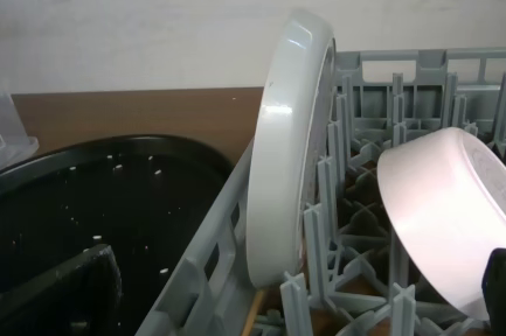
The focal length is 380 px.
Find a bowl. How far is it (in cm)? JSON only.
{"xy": [463, 215], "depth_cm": 19.8}
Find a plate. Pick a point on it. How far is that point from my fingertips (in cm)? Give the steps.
Where the fingertips would meet: pixel (294, 266), depth ≈ 9.5 cm
Plate: pixel (290, 153), depth ≈ 19.9 cm
Forward = object depth − fingertip depth = 19.9 − 9.5 = 10.4 cm
Right of the fingertips ≈ -0.3 cm
Down from the fingertips ≈ -2.1 cm
Total distance = √(forward² + right² + down²) = √(10.4² + (-0.3)² + (-2.1)²) = 10.6 cm
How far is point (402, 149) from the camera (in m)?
0.248
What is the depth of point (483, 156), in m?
0.234
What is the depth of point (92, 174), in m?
0.459
